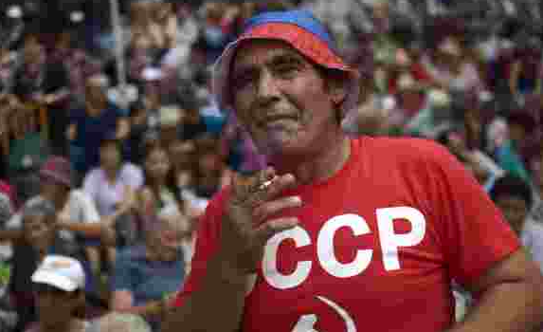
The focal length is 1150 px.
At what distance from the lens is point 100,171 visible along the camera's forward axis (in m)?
9.88

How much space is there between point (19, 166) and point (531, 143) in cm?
486

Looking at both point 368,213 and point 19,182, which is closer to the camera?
point 368,213

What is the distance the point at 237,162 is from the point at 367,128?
1.69 metres

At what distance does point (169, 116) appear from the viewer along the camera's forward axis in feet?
37.1

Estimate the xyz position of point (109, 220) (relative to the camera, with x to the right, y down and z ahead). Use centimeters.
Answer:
(-129, 44, 927)

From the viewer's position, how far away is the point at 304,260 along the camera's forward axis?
194 cm

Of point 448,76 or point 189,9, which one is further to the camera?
point 189,9

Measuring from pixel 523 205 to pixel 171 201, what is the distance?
3346 millimetres

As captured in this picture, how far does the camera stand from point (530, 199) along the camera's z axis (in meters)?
6.85

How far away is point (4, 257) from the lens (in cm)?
760

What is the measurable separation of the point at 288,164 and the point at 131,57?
14726 millimetres

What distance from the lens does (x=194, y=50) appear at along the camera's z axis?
56.7ft

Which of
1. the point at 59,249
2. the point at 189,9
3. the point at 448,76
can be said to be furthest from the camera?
the point at 189,9

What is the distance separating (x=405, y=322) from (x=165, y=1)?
19.6 metres

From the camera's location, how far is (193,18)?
21.1 m

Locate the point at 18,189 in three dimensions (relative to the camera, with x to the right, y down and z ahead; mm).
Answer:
(-2261, 208, 10428)

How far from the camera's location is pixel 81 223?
8.70m

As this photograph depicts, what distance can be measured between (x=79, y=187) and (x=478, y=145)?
380 cm

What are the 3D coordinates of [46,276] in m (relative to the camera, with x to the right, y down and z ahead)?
(-1.05, 0.52, 5.43)

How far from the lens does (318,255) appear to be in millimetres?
1930

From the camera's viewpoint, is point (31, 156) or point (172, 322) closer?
point (172, 322)

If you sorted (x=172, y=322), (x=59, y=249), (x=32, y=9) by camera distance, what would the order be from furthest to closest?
(x=32, y=9) → (x=59, y=249) → (x=172, y=322)
